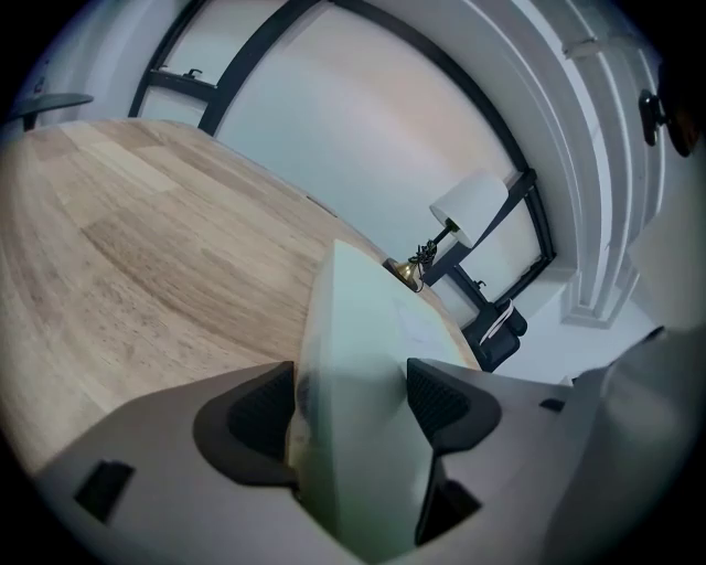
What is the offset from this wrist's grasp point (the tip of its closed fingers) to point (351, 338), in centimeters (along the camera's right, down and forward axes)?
(-0.9, -2.1, -1.6)

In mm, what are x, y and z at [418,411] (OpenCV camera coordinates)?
(34, 67, 71)

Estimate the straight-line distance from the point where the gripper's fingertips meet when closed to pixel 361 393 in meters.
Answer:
0.04

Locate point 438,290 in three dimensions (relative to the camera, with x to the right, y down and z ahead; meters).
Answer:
(0.639, 0.061, 1.175)

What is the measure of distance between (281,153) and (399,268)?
0.84m

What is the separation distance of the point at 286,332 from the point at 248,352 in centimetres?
3.7

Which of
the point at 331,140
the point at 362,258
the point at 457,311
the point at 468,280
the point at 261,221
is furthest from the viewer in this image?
the point at 457,311

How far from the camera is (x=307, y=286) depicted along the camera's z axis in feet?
0.65

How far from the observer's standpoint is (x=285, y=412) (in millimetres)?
67

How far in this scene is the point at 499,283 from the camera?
1171mm

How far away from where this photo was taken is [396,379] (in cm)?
9.3

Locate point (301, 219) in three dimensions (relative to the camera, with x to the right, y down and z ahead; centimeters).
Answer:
(-10.9, -13.5, 33.1)

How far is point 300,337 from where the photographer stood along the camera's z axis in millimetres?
143

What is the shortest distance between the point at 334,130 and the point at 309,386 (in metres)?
0.99

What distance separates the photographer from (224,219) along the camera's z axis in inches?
6.83

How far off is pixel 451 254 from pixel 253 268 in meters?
1.11

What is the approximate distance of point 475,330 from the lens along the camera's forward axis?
1.07 meters

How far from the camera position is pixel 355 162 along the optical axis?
2.425 ft

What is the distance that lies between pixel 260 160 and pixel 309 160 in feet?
0.89

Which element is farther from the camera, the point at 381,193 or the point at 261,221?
the point at 381,193

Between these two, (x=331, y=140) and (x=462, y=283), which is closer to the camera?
(x=331, y=140)

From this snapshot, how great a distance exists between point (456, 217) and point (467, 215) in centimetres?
2.7

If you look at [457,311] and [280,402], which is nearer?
[280,402]

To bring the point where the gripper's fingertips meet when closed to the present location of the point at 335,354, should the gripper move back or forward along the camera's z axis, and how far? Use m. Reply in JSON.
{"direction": "back", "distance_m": 0.030}

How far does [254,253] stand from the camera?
17.3cm

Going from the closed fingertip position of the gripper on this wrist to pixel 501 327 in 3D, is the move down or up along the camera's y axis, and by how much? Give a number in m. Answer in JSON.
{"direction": "down", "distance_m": 0.301}

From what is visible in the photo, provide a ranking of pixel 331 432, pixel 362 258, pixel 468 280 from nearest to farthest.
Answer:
pixel 331 432 → pixel 362 258 → pixel 468 280
